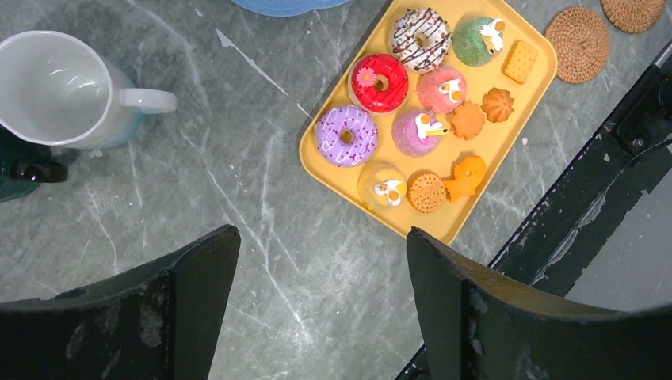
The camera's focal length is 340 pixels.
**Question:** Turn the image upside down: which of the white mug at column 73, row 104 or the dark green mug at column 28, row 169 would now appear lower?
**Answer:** the white mug

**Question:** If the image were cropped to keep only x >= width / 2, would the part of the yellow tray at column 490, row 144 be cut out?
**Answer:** no

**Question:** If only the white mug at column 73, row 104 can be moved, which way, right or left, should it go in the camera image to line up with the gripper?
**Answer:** right

